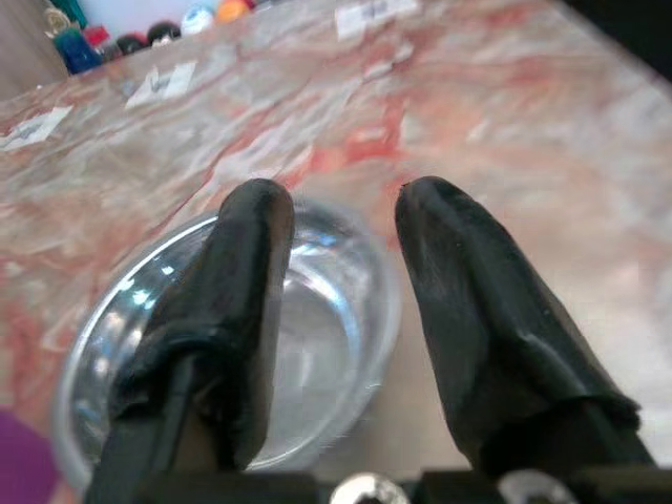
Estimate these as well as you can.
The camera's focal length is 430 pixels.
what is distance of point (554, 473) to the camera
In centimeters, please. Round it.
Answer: 7 cm, roughly.
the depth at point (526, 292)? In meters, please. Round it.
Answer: Somewhere near 0.06 m.
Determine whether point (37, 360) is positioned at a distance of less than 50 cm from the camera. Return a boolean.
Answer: true
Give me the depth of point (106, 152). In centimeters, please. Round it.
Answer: About 45 cm.
